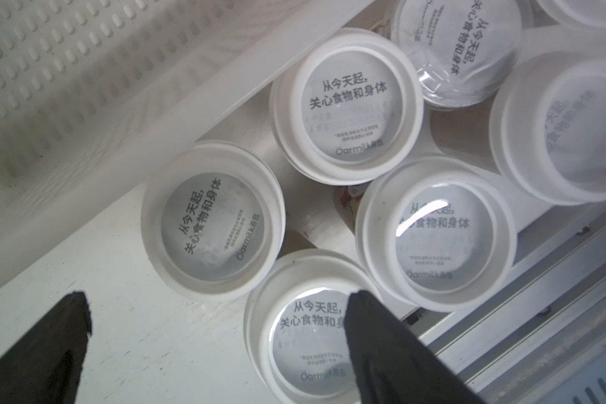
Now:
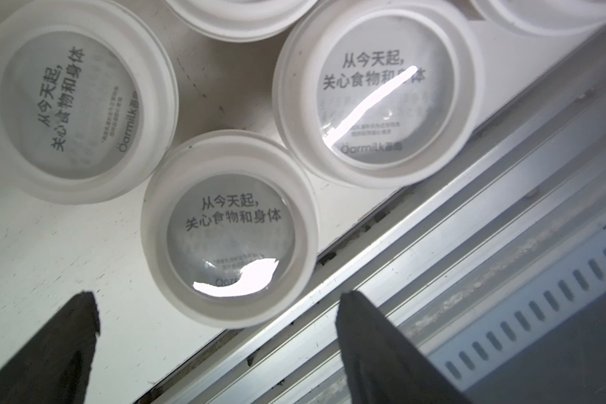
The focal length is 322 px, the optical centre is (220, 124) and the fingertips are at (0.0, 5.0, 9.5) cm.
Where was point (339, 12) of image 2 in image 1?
[413, 178]
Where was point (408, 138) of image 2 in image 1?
[457, 270]
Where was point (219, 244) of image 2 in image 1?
[305, 342]
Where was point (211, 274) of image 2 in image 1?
[298, 368]
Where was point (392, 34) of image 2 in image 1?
[447, 193]
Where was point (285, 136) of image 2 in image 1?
[365, 259]
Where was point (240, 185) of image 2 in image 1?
[328, 296]
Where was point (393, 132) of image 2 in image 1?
[445, 264]
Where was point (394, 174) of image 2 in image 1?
[448, 300]
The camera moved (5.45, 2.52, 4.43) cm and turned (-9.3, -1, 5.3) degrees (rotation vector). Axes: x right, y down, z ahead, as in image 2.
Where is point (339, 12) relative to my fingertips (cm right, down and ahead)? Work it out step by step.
Match in image 1: (413, 178)
Lens distortion: small, but non-square pixels can throw off triangulation
Depth ≈ 10.7 cm
Right of the camera ≈ 4.0 cm
Down from the camera ≈ -3.5 cm
From the fingertips = (right, down, depth) - fingertips = (4.0, -3.5, 10.7) - (0.0, 5.0, 9.5) = (4.0, -8.5, 1.2) cm
Between the fingers? no
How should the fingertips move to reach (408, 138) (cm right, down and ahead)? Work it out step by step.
Match in image 1: (457, 270)
Lens distortion: small
With the camera's turn undone = (457, 270) rotated by (9.3, 1, -5.3) degrees = (463, 191)
Shift in x = 463 - 408 = 55 px
Pixels from centre = 463 - 220 = 243 px
Depth = (focal length * move right - pixels from centre * move ahead) / shift = (322 * 5.45 - 243 * 4.43) / 55 = (1754.9 - 1076.49) / 55 = 678.41 / 55 = 12.3 cm
Right of the camera = (x - centre x) * depth / focal length = (408 - 220) * 12.3 / 322 = 7.2 cm
Down from the camera = (y - centre y) * depth / focal length = (138 - 124) * 12.3 / 322 = 0.5 cm
From the fingertips = (right, down, depth) - fingertips = (7.2, 0.5, 12.3) - (0.0, 5.0, 9.5) = (7.2, -4.5, 2.8) cm
Between the fingers? no
